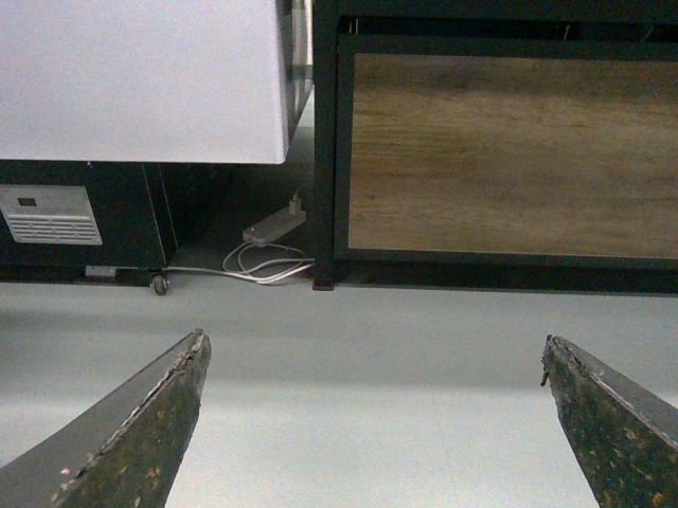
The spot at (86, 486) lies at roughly 5.9 centimeters from the camera.
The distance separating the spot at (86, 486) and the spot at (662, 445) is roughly 8.8 centimeters.
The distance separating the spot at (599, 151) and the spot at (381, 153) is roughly 42.7 centimeters.
